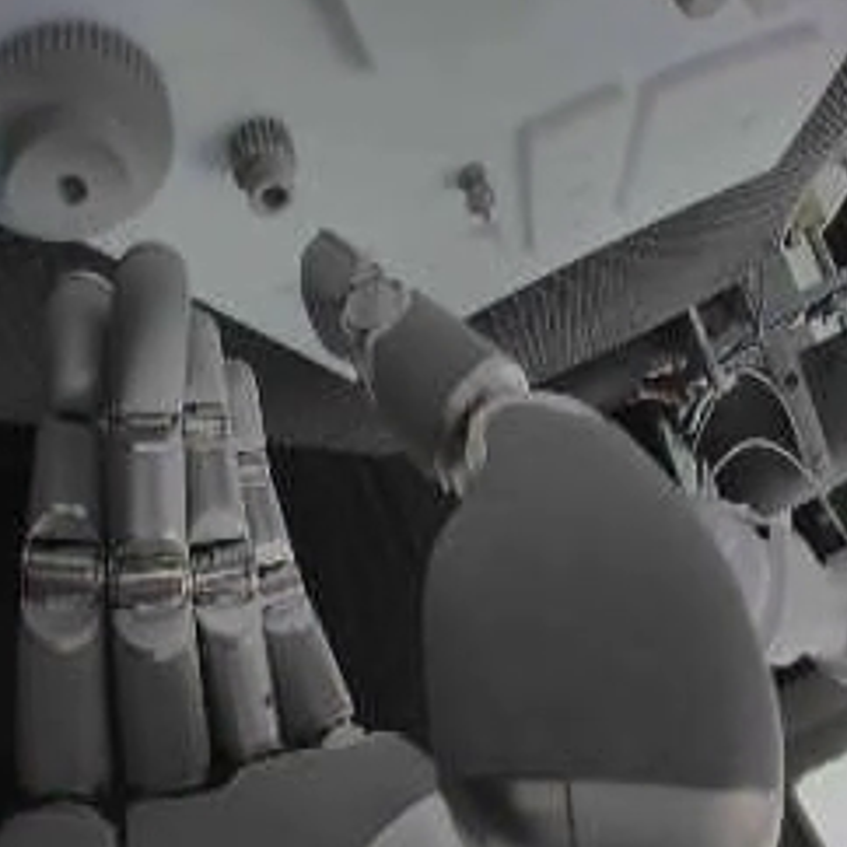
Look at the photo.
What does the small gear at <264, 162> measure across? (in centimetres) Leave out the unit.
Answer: 2.2
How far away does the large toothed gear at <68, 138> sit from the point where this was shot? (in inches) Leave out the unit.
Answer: 3.6
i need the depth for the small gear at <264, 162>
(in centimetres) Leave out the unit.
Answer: 13.4
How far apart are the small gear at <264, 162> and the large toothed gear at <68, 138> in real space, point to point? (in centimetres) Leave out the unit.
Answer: 6.0
